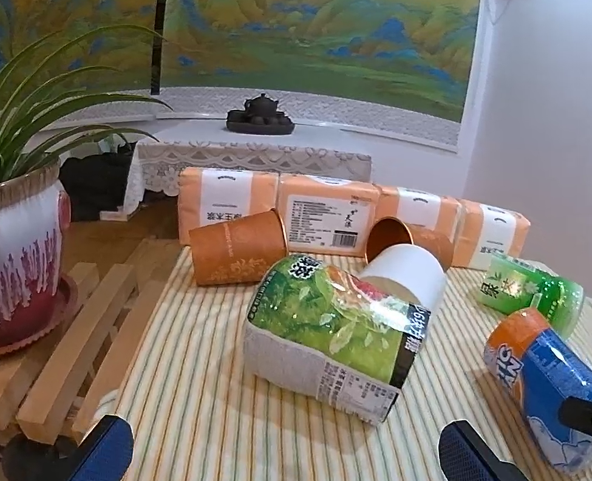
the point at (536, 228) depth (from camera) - 125.9cm
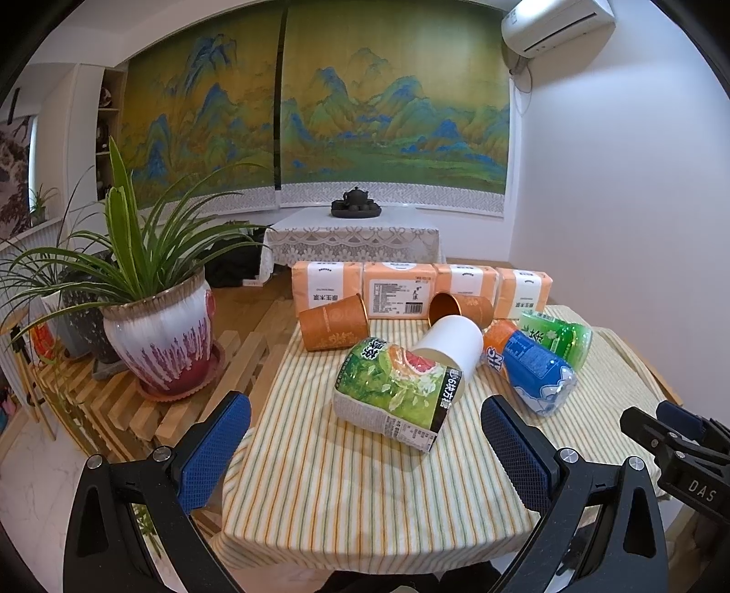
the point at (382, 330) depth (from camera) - 43.6cm
